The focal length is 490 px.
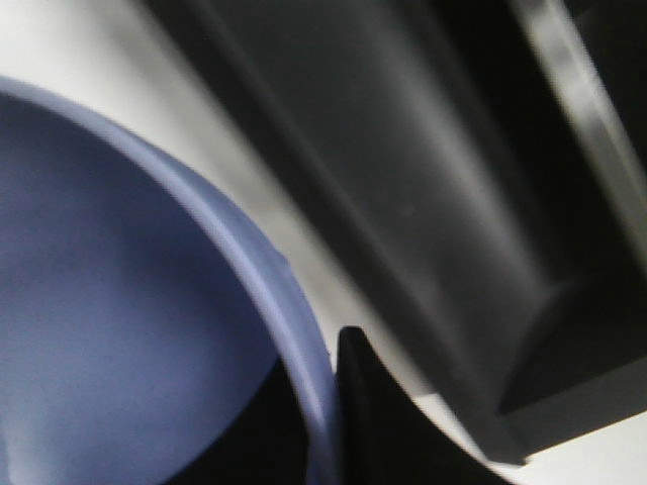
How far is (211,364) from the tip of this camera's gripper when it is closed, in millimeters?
44

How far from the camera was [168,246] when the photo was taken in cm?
13.3

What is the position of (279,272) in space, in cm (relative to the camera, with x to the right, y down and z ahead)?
(-1.0, 0.9, 10.6)

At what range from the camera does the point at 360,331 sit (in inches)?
4.41

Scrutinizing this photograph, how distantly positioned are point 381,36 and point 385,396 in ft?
0.750

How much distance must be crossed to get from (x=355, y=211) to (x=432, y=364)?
0.347 ft

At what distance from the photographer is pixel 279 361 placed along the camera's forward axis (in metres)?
0.098

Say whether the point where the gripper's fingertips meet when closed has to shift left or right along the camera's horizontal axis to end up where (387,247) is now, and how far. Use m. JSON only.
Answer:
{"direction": "right", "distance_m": 0.034}

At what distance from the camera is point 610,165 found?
0.242 m

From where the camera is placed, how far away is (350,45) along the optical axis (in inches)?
10.37

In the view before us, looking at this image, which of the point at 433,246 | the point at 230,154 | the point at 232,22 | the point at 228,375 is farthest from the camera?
the point at 230,154

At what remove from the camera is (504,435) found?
12.16 inches

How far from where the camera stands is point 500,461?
321 mm

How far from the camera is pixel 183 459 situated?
148 millimetres

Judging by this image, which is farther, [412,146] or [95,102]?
[95,102]

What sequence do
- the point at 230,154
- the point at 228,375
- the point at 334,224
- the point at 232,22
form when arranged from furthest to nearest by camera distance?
the point at 230,154 > the point at 334,224 > the point at 232,22 > the point at 228,375

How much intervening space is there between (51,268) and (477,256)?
0.235 metres

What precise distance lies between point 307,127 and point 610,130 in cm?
14.7

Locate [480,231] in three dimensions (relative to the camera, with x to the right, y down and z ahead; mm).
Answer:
(94, 0, 305)

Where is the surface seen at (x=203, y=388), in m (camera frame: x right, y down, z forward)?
(-0.036, 0.046, 0.145)

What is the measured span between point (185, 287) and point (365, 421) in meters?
0.079

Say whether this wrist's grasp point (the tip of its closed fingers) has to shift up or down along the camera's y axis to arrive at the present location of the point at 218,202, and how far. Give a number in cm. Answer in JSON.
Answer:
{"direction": "up", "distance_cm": 3.8}

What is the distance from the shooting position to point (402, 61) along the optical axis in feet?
0.902

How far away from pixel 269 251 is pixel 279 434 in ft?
0.154

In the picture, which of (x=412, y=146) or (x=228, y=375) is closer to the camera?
(x=228, y=375)

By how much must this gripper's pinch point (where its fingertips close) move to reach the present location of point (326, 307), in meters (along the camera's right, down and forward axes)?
(-0.002, 0.024, 0.247)
